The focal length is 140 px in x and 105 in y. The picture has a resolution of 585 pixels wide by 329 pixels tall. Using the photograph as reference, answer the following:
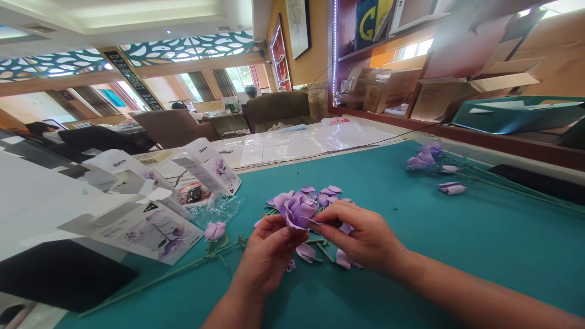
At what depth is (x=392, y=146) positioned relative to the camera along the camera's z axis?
0.66 meters

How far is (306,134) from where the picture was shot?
100.0 centimetres

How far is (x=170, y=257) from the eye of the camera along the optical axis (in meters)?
0.29

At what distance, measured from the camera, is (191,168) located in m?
0.38

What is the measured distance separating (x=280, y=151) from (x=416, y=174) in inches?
23.79

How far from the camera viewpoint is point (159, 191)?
0.896ft

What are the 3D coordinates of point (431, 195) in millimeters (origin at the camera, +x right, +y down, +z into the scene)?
(372, 108, 380)

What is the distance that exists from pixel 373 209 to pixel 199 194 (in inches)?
21.36

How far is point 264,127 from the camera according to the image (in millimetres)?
1783

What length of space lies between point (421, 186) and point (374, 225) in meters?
0.39

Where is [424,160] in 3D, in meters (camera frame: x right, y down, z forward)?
(0.396, -0.017, 0.427)

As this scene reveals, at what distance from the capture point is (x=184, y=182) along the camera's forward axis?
23.78 inches

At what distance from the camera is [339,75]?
1239 millimetres

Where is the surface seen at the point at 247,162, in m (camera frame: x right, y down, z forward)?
(-0.214, -0.018, 0.707)

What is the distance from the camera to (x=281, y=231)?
20.8 centimetres

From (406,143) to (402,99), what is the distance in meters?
0.46
